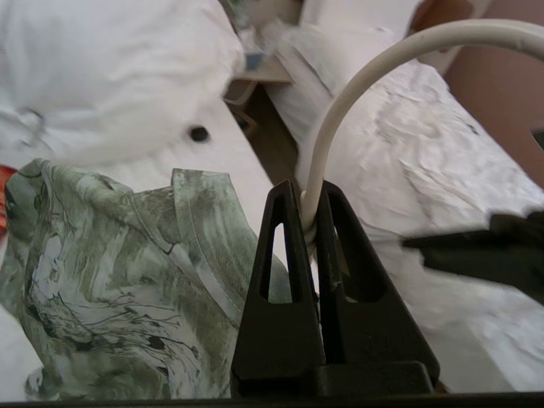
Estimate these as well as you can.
> Estimate the camera's range to point (4, 137). Give it in meters. A rough figure will do.
About 0.8m.
> I'd like to know which is nearer the camera: point (286, 62) or point (441, 128).
Point (441, 128).
> How far away does point (110, 94) sit from the point where this was shot (meters)? A rough figure will do.
About 0.8m.
> farther from camera: point (393, 141) than point (21, 88)? Return a boolean.
True
